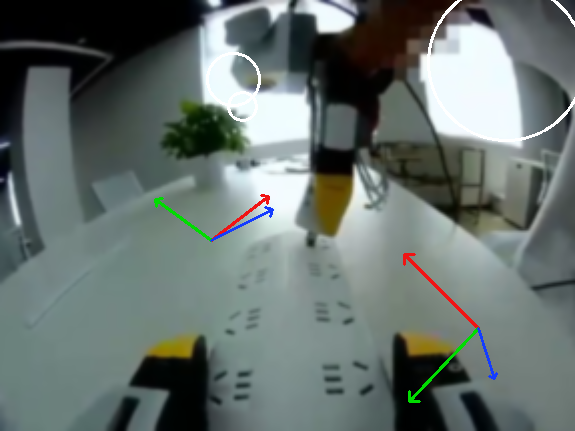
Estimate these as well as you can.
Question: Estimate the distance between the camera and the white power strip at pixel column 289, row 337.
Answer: Estimated at 3.9 in.

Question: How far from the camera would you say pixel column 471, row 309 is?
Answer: It's 4.8 in away.

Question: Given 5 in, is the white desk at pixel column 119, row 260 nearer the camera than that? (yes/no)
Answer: no

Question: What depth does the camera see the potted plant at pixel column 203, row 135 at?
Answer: Estimated at 31.3 in.

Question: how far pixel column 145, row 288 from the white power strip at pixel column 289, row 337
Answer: About 8.0 in apart.

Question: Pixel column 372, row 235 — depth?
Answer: 10.5 in from the camera.

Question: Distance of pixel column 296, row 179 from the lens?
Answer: Pixel column 296, row 179 sits about 27.1 in away.

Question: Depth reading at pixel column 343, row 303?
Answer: Close to 4.9 in.

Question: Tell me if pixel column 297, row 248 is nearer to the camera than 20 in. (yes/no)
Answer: yes

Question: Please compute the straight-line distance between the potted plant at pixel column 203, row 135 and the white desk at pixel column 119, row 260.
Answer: About 24.6 in, straight-line.

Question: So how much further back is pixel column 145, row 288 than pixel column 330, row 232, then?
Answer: The gap is 1.5 in.

